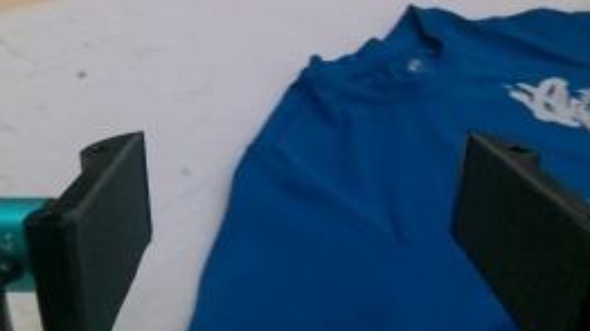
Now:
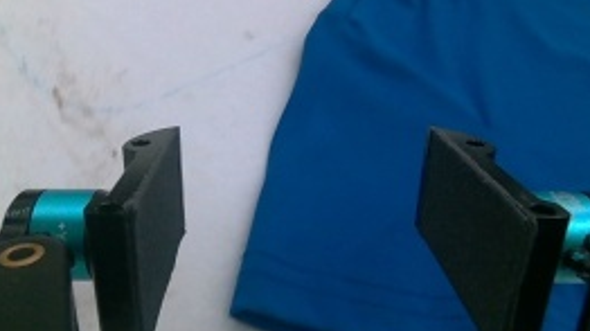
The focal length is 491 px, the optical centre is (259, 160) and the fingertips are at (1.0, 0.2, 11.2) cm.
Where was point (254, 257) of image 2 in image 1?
out of view
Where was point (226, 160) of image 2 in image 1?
[157, 298]
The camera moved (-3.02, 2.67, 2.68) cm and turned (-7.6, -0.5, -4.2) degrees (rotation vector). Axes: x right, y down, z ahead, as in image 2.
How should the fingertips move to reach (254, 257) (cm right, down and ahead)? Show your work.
In image 1: out of view, so can't triangulate
Depth ≈ 15.3 cm
Right of the camera = (x - centre x) × depth / focal length = (254 - 259) × 15.3 / 491 = -0.2 cm
Down from the camera = (y - centre y) × depth / focal length = (257 - 160) × 15.3 / 491 = 3.0 cm
From the fingertips = (right, down, depth) - fingertips = (-0.2, 3.0, 15.3) - (1.0, 0.2, 11.2) = (-1.2, 2.8, 4.1) cm
Between the fingers? no
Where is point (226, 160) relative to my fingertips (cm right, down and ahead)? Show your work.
In image 1: (157, 298)
Lens distortion: small
Without the rotation = (157, 298) rotated by (7.6, 0.5, 4.2) degrees = (157, 222)
Shift in x = 157 - 226 = -69 px
Pixels from centre = 157 - 259 = -102 px
Depth = (focal length × move right - pixels from centre × move ahead) / shift = (491 × (-3.02) - (-102) × 2.68) / (-69) = (-1482.82 - (-273.36)) / (-69) = -1209.46 / (-69) = 17.5 cm
Right of the camera = (x - centre x) × depth / focal length = (226 - 259) × 17.5 / 491 = -1.2 cm
Down from the camera = (y - centre y) × depth / focal length = (160 - 160) × 17.5 / 491 = 0.0 cm
From the fingertips = (right, down, depth) - fingertips = (-1.2, 0.0, 17.5) - (1.0, 0.2, 11.2) = (-2.2, -0.2, 6.3) cm
Between the fingers? no
